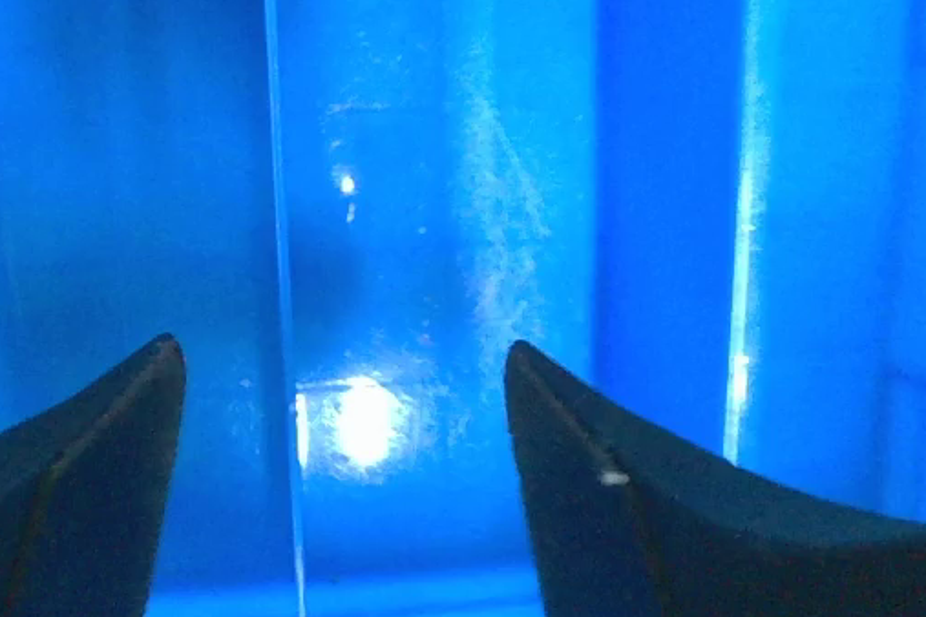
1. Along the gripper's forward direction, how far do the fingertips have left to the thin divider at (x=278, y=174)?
About 5.0 cm
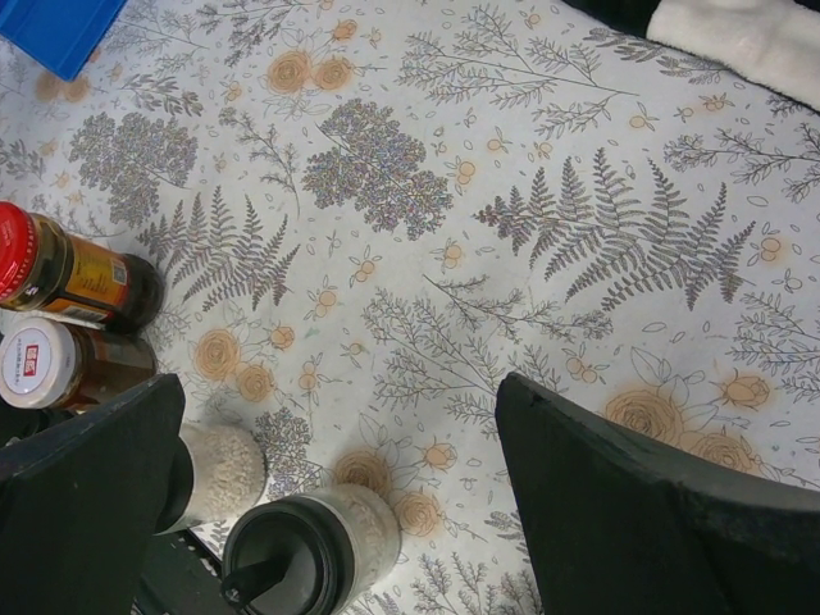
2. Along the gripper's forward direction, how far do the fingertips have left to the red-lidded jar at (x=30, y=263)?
About 15.8 cm
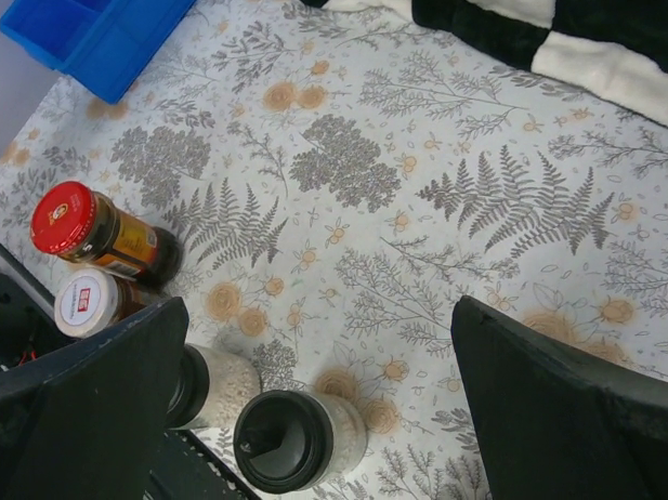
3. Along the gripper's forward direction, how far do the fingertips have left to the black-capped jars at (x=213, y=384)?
About 6.4 cm
